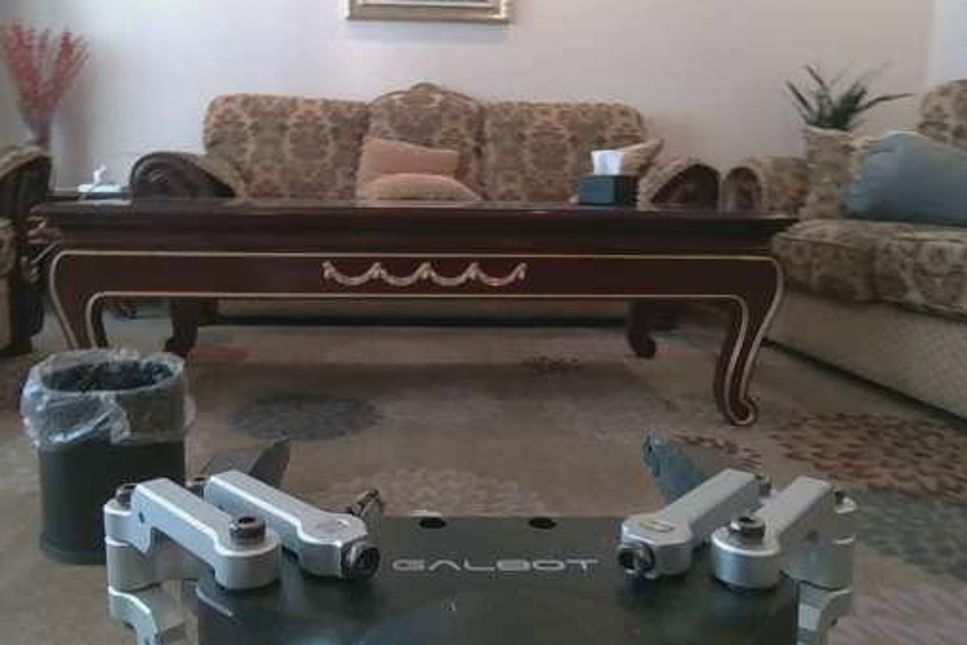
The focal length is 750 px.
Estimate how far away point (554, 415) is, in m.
1.83
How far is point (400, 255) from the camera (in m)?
1.67
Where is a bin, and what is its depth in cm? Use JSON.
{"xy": [109, 448], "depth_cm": 106.9}
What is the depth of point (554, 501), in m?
1.34
